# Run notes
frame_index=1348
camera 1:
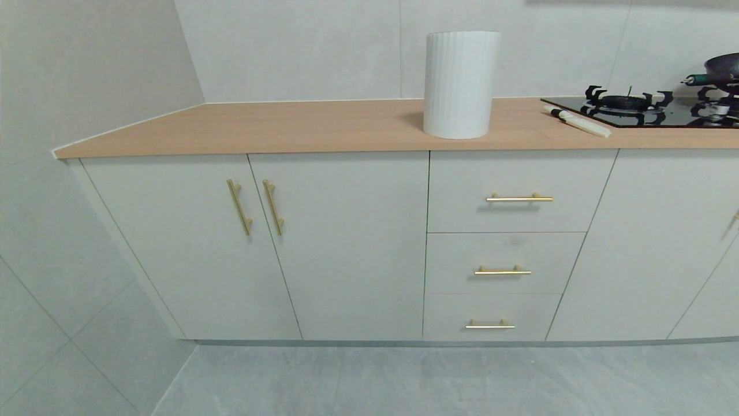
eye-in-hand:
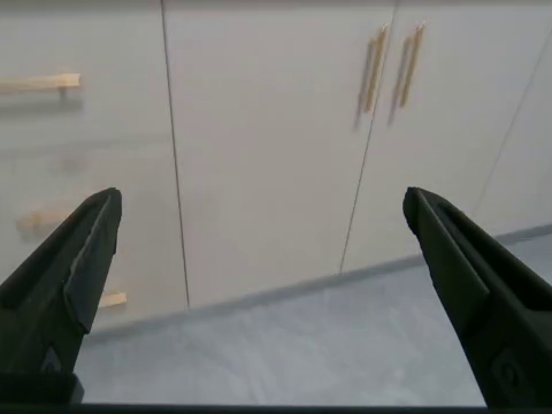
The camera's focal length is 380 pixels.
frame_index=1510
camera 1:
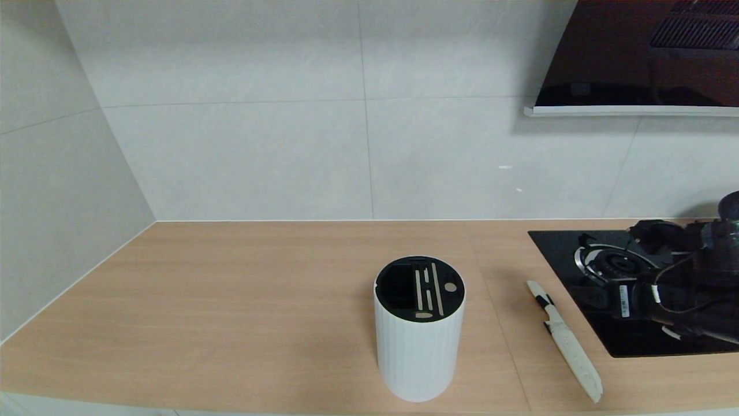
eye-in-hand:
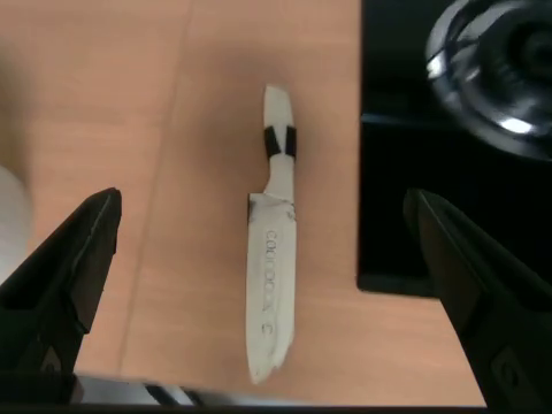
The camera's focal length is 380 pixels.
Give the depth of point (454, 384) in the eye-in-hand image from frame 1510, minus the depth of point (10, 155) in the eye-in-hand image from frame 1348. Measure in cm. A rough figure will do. -22 cm
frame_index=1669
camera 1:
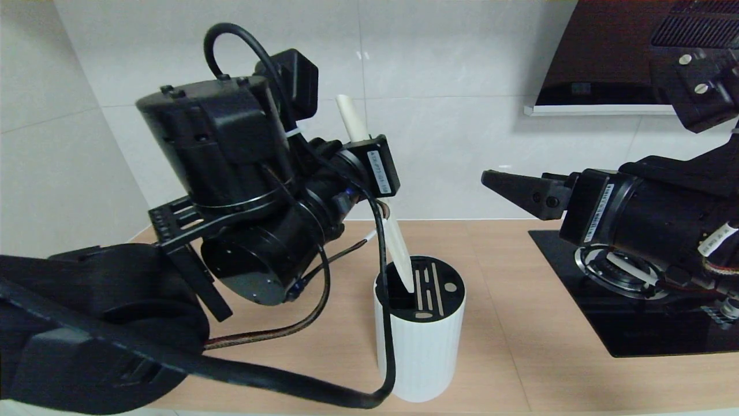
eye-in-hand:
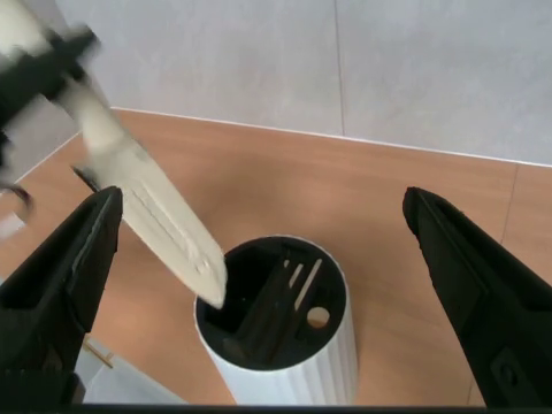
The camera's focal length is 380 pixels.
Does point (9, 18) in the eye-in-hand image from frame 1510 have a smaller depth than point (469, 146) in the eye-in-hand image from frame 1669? yes
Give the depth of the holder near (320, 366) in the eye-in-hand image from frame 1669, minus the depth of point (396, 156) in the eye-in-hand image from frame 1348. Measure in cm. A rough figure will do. -60 cm
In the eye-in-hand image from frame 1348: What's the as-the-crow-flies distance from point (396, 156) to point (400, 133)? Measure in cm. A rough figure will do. 6 cm
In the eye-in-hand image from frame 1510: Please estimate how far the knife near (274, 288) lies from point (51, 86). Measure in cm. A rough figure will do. 33 cm
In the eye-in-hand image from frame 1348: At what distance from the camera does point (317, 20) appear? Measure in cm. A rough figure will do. 65 cm
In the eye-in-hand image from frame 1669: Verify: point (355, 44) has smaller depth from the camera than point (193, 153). yes
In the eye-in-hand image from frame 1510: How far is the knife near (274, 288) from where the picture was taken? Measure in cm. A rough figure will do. 33 cm
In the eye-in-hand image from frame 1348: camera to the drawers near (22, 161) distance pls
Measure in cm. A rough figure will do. 56 cm
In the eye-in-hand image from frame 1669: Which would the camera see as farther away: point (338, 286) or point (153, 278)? point (153, 278)
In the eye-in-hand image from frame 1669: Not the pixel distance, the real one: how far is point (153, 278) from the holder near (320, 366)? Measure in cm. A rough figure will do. 44 cm
